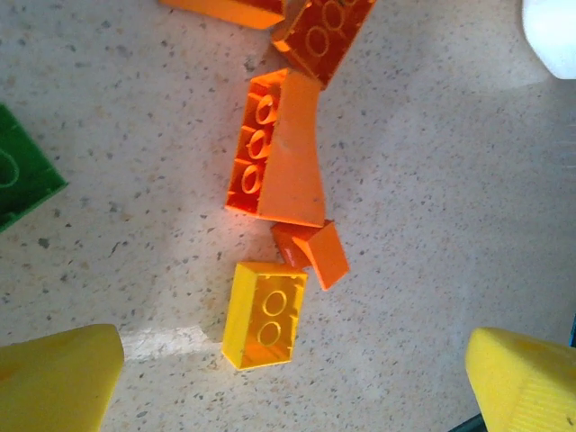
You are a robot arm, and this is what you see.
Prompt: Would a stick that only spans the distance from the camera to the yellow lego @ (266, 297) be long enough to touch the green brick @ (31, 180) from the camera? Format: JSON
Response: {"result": "yes"}

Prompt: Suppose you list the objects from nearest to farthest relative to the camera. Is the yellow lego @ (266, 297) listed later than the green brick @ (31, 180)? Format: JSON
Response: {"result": "yes"}

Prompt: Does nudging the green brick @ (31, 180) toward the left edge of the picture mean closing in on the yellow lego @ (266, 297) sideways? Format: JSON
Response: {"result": "no"}

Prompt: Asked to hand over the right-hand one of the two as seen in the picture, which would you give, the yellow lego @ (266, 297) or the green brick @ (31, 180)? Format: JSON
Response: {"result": "the yellow lego"}

